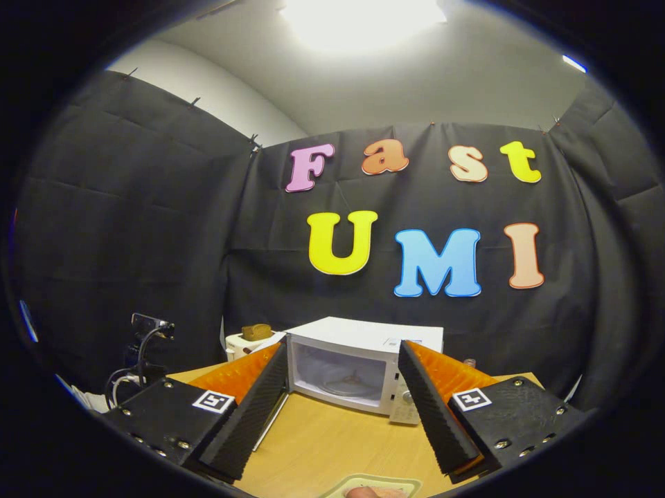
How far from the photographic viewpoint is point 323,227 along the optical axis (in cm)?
102.7

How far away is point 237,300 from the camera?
1082 mm

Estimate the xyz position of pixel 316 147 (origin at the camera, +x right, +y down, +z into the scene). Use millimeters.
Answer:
(-98, -663, 1160)

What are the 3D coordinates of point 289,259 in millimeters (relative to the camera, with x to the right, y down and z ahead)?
(-210, 60, 1082)

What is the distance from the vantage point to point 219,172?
4.325 ft

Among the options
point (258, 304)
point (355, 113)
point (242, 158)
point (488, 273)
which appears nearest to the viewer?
point (488, 273)

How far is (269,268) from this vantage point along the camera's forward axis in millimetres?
1123

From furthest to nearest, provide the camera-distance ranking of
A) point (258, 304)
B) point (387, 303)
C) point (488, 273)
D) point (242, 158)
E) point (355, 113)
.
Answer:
point (355, 113) → point (242, 158) → point (258, 304) → point (387, 303) → point (488, 273)

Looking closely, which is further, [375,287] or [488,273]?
[375,287]

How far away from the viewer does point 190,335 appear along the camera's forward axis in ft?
3.351

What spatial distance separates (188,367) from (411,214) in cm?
158.5

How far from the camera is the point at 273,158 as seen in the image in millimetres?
1313

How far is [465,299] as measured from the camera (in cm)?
70.6

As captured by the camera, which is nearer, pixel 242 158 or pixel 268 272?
pixel 268 272

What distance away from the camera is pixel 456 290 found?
2.389ft

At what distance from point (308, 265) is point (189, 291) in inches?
29.16

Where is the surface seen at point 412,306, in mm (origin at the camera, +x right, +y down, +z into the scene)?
(308, 250, 794)

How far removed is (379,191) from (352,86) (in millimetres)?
1739

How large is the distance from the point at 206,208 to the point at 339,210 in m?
0.869

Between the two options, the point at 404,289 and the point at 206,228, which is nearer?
the point at 404,289

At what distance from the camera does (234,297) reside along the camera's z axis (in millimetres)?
1090

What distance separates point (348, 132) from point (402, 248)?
2.670ft

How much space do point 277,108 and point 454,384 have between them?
2.988 meters
